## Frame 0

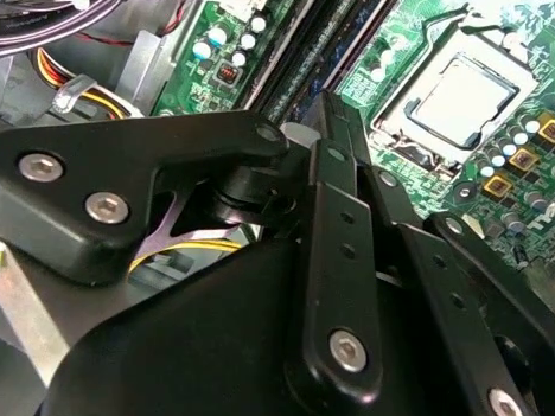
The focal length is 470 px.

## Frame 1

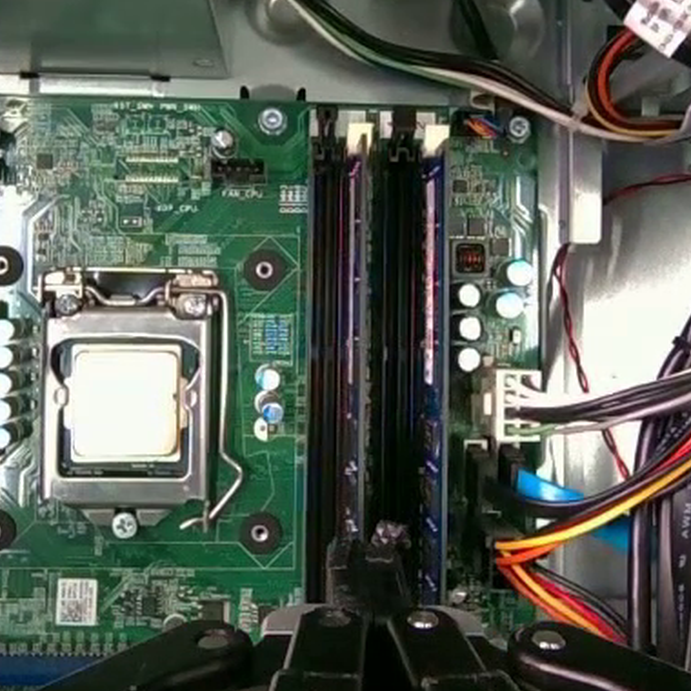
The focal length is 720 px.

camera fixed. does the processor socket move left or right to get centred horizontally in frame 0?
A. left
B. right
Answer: A
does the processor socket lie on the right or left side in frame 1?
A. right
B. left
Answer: B
